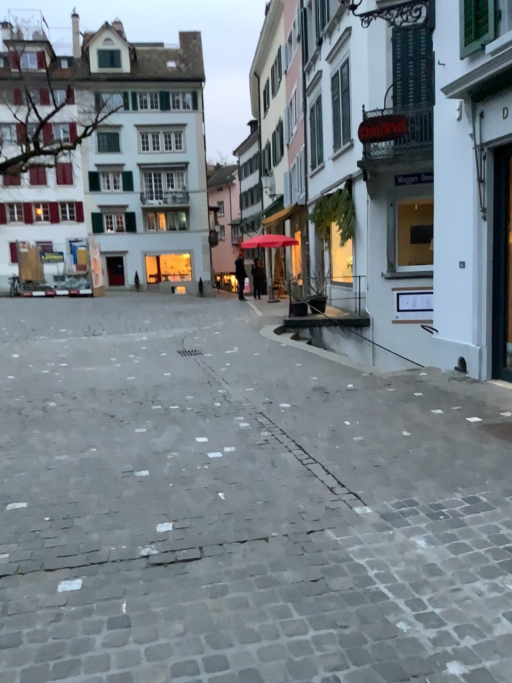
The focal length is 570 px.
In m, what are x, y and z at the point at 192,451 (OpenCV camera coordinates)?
(-0.46, 0.86, 4.15)

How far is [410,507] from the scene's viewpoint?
310cm

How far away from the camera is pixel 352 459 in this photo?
3.90 meters

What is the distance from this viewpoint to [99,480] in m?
3.59

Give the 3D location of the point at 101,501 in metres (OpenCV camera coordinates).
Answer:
(-0.88, 0.96, 3.25)

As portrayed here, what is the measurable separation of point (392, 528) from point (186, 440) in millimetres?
1965

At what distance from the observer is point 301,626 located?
2.08m

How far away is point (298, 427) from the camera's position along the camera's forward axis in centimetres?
468

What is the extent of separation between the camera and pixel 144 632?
2.06 m

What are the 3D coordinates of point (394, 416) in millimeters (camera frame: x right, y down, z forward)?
(1190, 699, 4816)

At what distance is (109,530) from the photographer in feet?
9.45

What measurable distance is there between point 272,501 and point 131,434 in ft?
5.56

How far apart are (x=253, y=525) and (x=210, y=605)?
2.40 feet

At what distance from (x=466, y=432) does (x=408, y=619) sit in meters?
2.40

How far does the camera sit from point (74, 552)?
266 cm

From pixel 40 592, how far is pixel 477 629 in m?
1.71

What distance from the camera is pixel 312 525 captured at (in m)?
2.92
